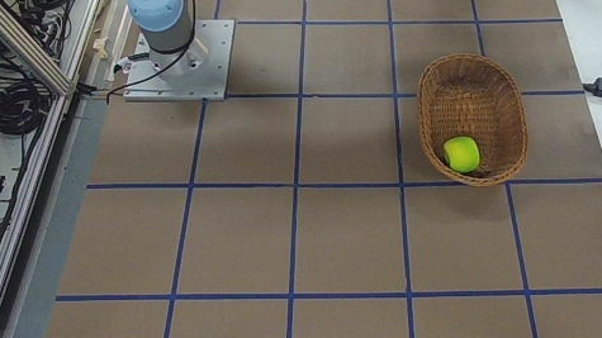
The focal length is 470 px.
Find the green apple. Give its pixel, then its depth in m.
(461, 153), 0.998 m
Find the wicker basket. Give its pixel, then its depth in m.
(472, 106), 1.141 m
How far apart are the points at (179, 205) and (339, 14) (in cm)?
66.0
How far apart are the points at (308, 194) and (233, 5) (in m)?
0.614
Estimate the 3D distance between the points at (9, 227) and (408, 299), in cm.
153.5
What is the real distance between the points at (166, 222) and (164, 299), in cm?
16.3
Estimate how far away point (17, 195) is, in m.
1.749
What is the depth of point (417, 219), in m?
1.022
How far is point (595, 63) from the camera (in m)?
1.315
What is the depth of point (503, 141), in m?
1.086
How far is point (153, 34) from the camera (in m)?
1.063
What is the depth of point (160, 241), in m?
1.002
